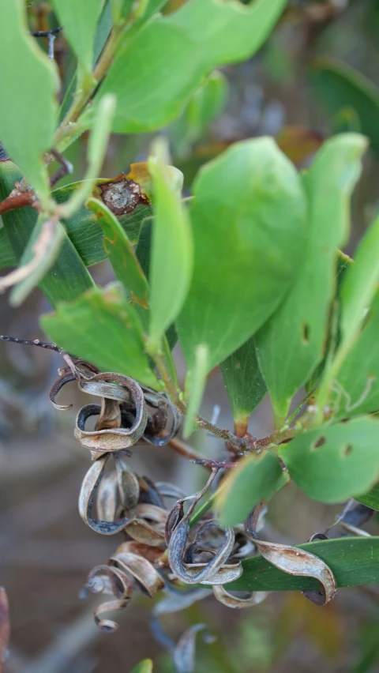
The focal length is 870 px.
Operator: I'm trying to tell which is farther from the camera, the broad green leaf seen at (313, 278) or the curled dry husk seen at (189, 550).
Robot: The curled dry husk, it's more distant.
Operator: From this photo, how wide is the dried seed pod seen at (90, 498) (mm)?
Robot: About 12 millimeters, judging by the image.
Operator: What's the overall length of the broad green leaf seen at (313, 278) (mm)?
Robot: I make the broad green leaf seen at (313, 278) about 57 millimeters.
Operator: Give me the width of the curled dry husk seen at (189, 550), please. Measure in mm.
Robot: The curled dry husk seen at (189, 550): about 16 millimeters.
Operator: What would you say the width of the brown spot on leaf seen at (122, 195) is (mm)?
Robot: Looks like 9 millimeters.
